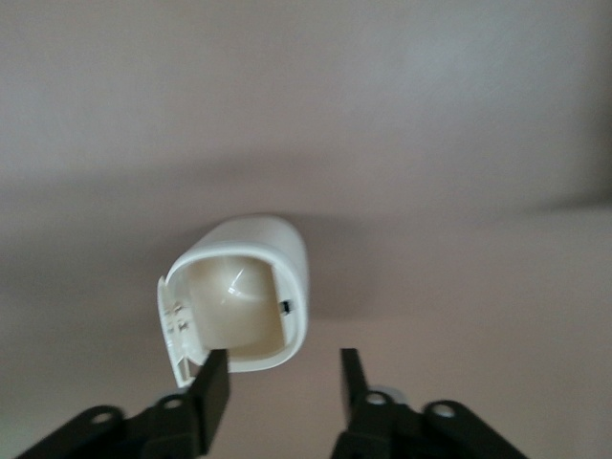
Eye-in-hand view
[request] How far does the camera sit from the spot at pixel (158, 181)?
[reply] ~450 mm.
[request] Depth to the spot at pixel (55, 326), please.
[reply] ~525 mm.
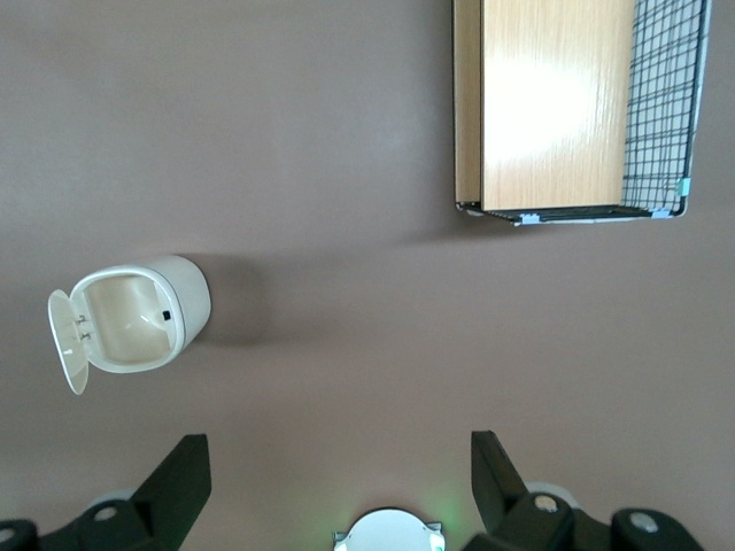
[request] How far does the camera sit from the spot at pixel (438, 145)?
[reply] ~621 mm.
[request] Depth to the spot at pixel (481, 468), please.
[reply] ~121 mm.
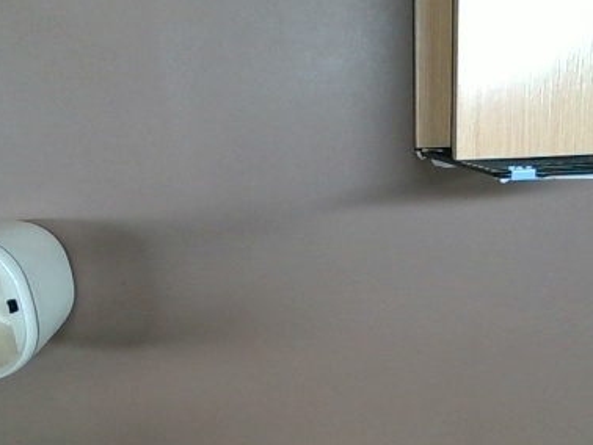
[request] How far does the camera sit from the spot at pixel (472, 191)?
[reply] ~639 mm.
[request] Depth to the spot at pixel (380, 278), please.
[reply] ~654 mm.
